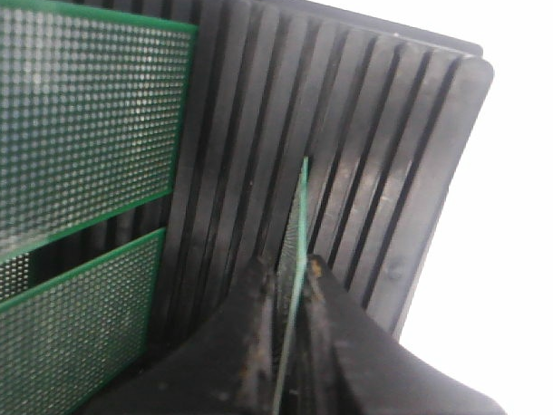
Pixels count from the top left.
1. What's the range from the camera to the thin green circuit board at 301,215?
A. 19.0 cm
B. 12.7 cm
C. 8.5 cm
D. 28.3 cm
B. 12.7 cm
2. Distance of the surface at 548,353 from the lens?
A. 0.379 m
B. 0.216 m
B. 0.216 m
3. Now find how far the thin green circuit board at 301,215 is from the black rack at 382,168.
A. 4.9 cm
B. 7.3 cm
A. 4.9 cm
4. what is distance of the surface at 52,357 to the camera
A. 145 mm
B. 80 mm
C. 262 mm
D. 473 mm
A. 145 mm
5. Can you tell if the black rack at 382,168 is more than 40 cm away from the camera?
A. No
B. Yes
A. No
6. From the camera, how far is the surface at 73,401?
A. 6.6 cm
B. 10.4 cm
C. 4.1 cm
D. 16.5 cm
D. 16.5 cm
